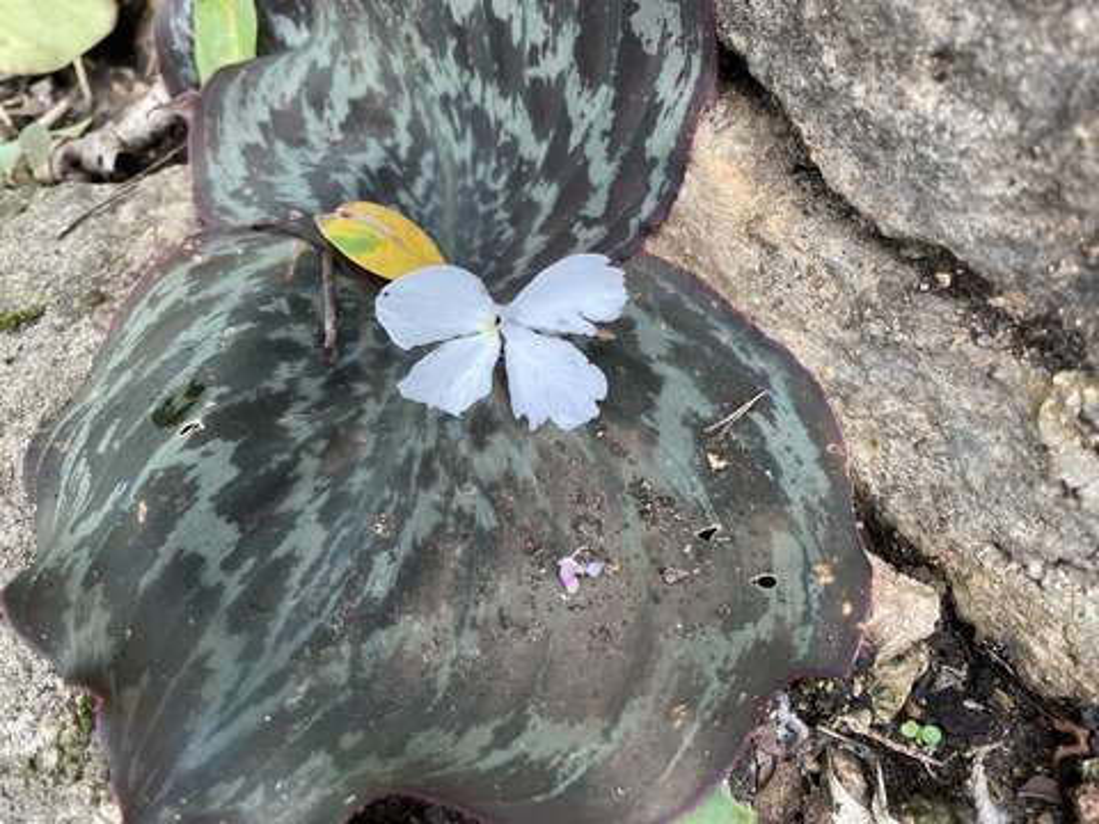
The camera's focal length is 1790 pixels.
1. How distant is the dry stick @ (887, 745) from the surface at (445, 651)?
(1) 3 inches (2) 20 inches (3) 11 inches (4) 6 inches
1
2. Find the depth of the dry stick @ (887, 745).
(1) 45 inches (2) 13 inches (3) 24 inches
2
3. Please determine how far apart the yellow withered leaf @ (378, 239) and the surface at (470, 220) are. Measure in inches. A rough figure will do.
1 inch.
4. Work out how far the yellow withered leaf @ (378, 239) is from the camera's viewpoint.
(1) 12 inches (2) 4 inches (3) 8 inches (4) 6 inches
1
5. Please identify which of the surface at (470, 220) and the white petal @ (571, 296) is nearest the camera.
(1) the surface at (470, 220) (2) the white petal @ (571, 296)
2
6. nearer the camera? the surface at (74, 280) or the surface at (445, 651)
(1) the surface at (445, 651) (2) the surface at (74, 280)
1
